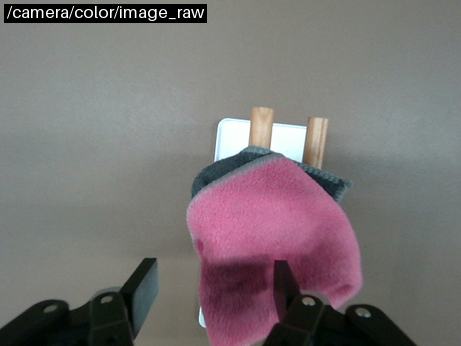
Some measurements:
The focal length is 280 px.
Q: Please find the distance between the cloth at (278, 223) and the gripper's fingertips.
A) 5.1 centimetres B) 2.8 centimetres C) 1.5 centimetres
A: A
